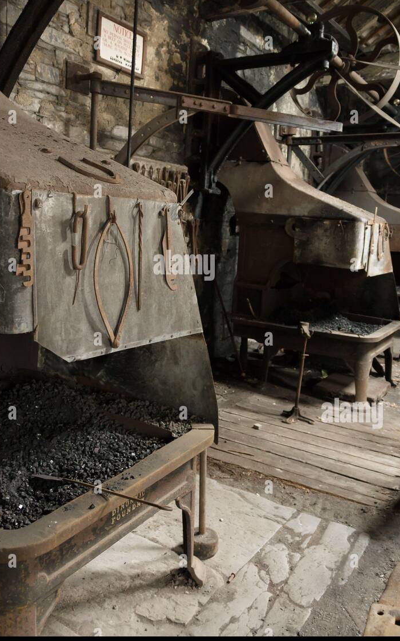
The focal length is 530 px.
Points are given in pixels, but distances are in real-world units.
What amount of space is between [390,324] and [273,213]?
1.64m

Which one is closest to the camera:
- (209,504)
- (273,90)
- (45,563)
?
(45,563)

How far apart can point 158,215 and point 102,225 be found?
34 centimetres

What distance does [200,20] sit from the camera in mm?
5234

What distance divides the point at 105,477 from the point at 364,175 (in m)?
7.06

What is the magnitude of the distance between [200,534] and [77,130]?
297 centimetres

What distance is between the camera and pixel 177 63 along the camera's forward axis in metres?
5.05

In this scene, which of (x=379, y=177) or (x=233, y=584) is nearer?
(x=233, y=584)

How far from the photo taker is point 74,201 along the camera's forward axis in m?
1.83

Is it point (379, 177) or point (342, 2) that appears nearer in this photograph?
point (342, 2)

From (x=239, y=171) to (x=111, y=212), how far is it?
12.0 feet

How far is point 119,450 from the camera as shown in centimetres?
235

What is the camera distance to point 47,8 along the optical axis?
8.98ft

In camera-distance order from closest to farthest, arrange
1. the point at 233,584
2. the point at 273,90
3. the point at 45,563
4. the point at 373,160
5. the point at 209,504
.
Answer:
the point at 45,563 < the point at 233,584 < the point at 209,504 < the point at 273,90 < the point at 373,160

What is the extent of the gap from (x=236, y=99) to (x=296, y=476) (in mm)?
4150

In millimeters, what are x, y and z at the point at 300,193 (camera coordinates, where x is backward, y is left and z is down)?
(-5023, -954, -1219)

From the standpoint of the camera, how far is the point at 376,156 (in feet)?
36.5

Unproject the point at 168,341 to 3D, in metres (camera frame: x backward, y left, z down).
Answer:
(-2.64, 0.16, 0.10)

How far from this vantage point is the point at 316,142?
21.1ft

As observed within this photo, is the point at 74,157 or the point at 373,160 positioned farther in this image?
the point at 373,160

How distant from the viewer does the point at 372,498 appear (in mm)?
3517

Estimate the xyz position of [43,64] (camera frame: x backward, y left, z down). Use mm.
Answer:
(-3574, 1093, -1789)
